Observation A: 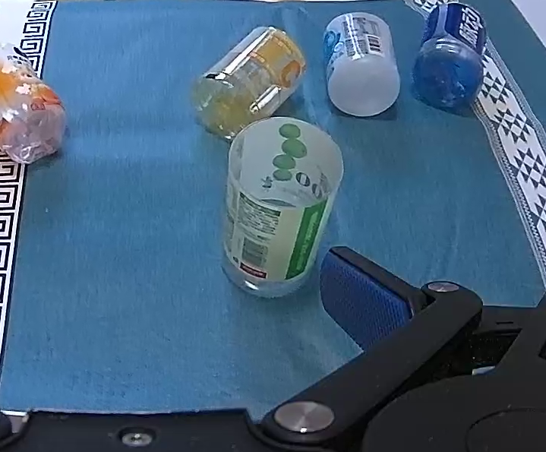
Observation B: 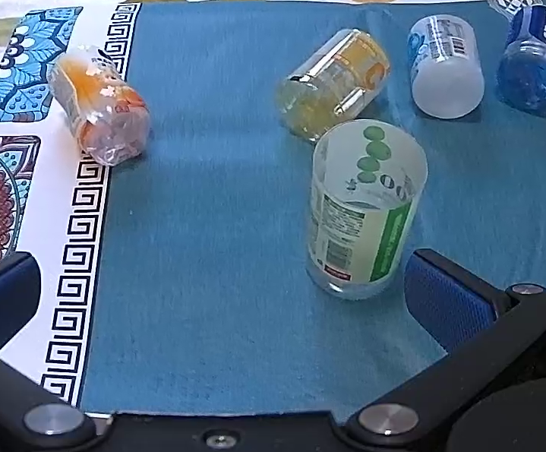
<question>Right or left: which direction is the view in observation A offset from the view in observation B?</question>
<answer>right</answer>
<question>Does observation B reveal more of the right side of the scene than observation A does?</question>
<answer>no</answer>
